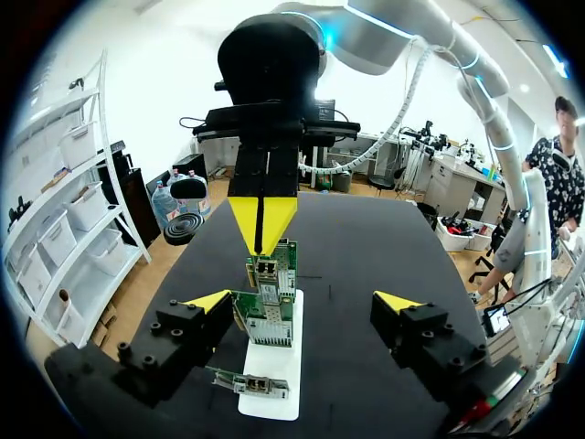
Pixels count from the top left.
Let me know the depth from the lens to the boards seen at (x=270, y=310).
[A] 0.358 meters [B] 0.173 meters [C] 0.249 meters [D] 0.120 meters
[B]
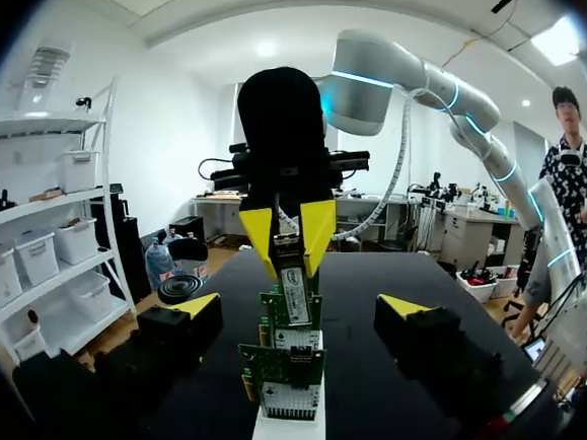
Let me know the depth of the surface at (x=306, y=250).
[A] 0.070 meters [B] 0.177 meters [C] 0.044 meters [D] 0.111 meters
[D]
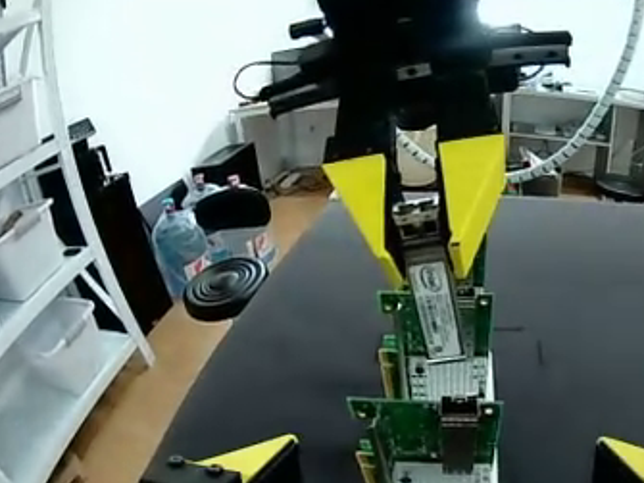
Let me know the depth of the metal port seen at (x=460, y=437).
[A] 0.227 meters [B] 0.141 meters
[B]
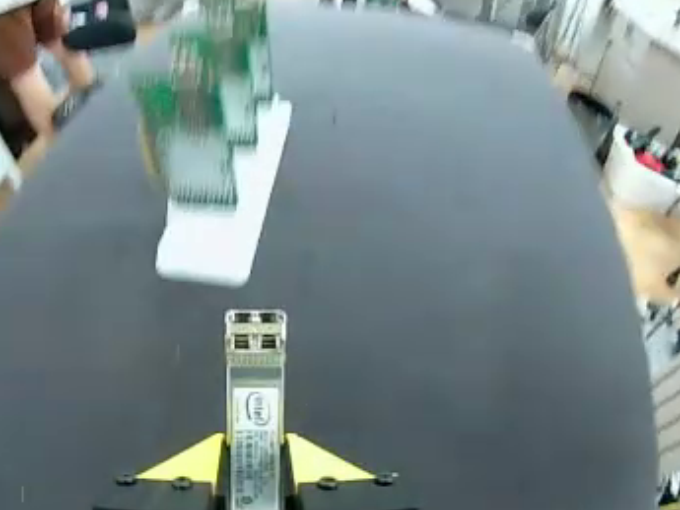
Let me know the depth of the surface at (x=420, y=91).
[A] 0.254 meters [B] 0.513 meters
[B]
